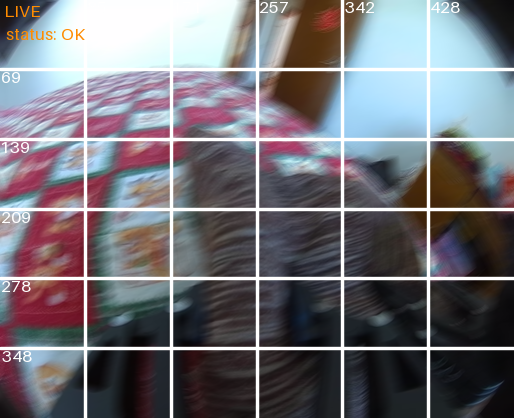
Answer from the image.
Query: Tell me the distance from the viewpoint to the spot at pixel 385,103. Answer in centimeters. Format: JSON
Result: {"answer_cm": 118}
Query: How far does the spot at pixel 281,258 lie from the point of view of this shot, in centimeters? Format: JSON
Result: {"answer_cm": 9}
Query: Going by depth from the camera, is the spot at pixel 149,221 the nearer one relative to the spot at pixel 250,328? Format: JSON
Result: {"answer": false}
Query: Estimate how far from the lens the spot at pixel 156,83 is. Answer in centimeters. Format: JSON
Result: {"answer_cm": 44}
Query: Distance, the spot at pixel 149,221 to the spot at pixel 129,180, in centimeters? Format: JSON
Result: {"answer_cm": 6}
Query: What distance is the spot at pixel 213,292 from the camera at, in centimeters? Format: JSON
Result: {"answer_cm": 8}
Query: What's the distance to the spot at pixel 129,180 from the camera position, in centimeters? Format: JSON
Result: {"answer_cm": 16}
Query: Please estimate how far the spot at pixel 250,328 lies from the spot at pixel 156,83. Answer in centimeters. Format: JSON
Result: {"answer_cm": 66}
